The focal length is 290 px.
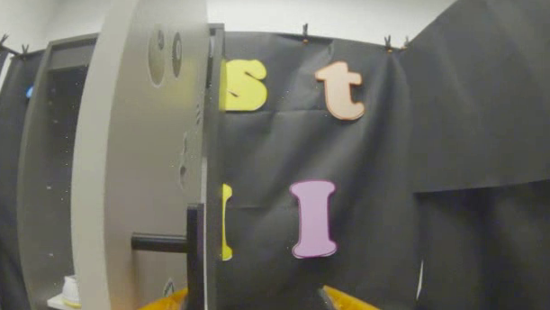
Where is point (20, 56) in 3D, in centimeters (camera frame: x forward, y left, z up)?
(90.5, 121.2, 60.3)

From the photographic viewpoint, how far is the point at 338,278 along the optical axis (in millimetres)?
921

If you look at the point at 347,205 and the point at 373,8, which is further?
the point at 373,8

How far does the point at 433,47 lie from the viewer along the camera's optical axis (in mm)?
918

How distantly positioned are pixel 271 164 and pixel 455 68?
776mm

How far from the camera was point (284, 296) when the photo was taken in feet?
2.936

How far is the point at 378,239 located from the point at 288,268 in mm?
345

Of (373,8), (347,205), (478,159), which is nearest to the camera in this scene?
(478,159)

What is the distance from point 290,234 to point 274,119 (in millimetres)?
465

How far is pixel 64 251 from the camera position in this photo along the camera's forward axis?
521mm

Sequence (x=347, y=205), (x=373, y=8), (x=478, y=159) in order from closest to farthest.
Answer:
(x=478, y=159) → (x=347, y=205) → (x=373, y=8)

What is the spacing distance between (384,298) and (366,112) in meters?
0.810

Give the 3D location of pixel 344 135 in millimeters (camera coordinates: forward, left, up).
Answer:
(1035, -252, 83)

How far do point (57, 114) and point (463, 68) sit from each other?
1.190 metres

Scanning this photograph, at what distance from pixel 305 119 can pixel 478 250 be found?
31.84 inches

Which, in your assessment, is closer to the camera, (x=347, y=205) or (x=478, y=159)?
(x=478, y=159)

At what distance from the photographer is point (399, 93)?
1089 mm

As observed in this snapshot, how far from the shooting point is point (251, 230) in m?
0.940

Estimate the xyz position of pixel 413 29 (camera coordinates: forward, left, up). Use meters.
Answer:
(1.285, -0.756, 0.784)

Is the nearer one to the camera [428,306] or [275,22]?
[428,306]

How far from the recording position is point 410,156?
1038 millimetres

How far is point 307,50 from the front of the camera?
111.8 centimetres

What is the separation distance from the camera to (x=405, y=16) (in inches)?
51.70
